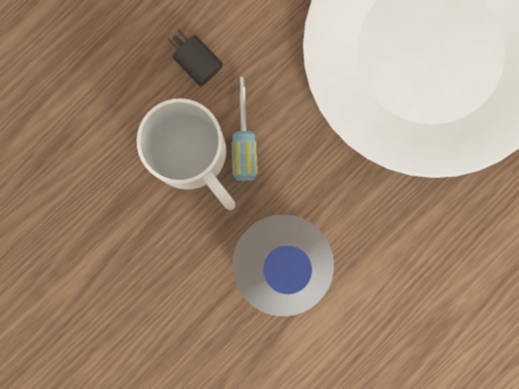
What is the Euclidean distance between the mug at <184, 147> and the charger at <196, 58>? Round it. Say it as you would aloud.
Nine centimetres.

how far away is point <513, 98> from the camera in this shot
Round it. Say it as you would aloud.
Eighty-two centimetres.

How much distance separates the camera from the charger at <196, 58>? Round it. Say it as you would aloud.
Eighty-one centimetres.

